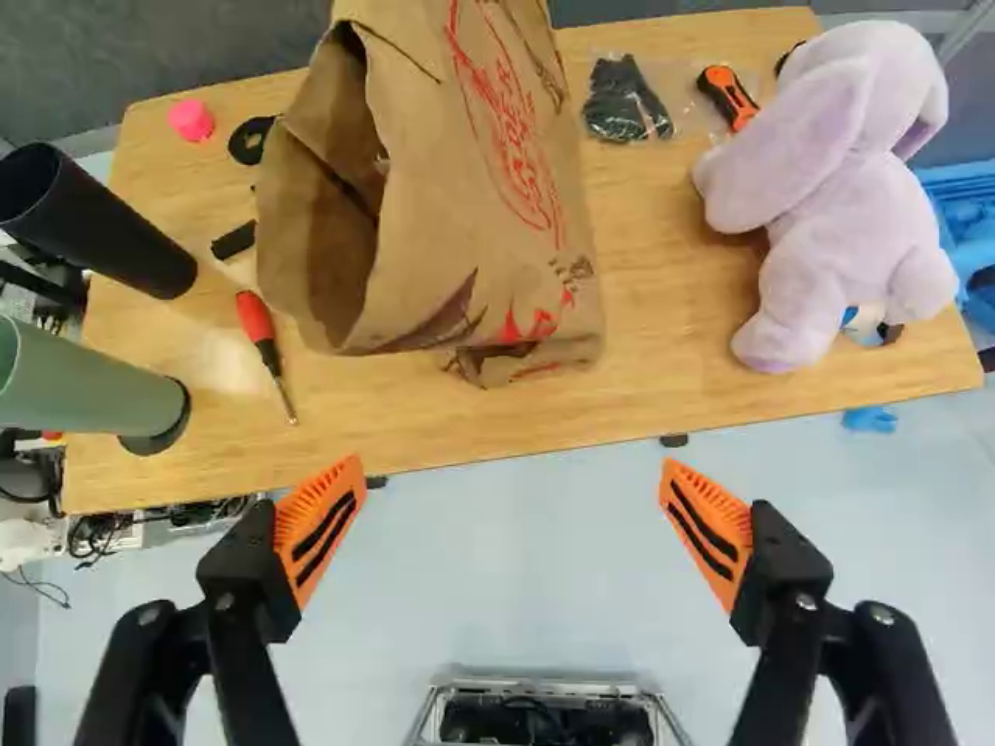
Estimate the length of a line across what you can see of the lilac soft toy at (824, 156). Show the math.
Actual size ≈ 24.4 cm
Opposite edges: (799, 46), (859, 304)
Size in pixels = √((859 - 799)² + (304 - 46)²) = 265 px
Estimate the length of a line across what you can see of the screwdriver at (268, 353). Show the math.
Actual size ≈ 16.8 cm
Opposite edges: (244, 291), (297, 424)
Size in pixels = √((297 - 244)² + (424 - 291)²) = 143 px
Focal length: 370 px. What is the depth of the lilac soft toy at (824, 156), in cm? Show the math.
Depth = focal length × actual size / size in pixels = 370 × 24.4 / 265 = 34.1 cm
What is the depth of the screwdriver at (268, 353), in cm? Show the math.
Depth = focal length × actual size / size in pixels = 370 × 16.8 / 143 = 43.5 cm
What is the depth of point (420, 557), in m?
1.02
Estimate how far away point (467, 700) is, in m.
0.88
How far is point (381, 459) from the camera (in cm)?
40.2
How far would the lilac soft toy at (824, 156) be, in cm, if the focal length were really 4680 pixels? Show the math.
Depth = focal length × actual size / size in pixels = 4680 × 24.4 / 265 = 430.9 cm
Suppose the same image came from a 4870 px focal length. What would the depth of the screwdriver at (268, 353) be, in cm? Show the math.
Depth = focal length × actual size / size in pixels = 4870 × 16.8 / 143 = 572.1 cm
